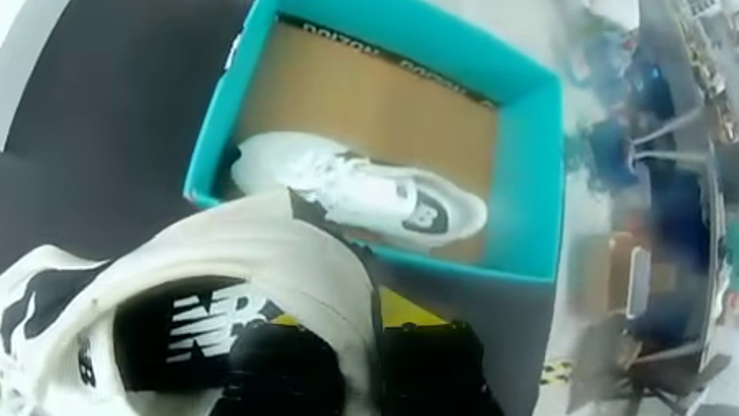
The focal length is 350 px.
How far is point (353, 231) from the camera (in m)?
0.366
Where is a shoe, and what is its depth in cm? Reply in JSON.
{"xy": [401, 203], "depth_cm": 35.8}
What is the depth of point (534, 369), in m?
0.504
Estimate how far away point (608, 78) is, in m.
1.752
